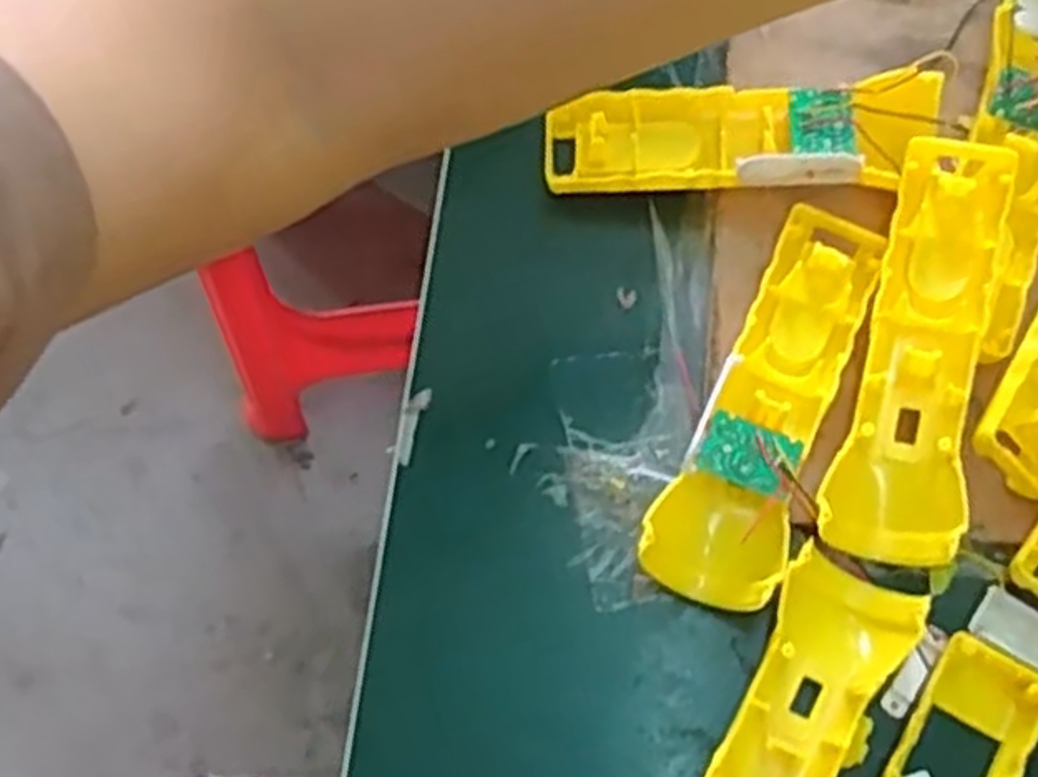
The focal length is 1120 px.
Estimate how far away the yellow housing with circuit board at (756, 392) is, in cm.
42.5
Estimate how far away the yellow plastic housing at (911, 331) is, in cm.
42.5
